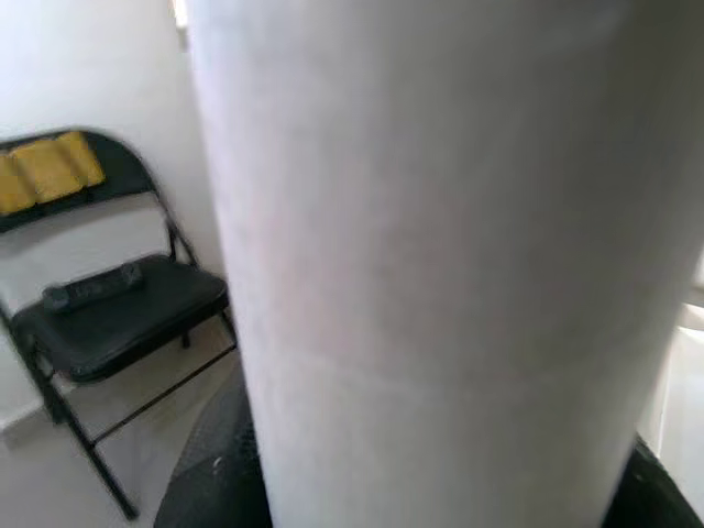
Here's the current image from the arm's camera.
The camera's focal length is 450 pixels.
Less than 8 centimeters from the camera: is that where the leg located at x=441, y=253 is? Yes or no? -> Yes
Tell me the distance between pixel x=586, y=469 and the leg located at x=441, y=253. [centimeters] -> About 3.9 centimeters
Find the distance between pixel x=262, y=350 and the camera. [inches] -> About 2.6 inches
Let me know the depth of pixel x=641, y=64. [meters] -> About 0.048 meters
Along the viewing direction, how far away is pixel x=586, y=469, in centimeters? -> About 6.2 centimeters
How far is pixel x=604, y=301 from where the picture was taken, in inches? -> About 2.1 inches
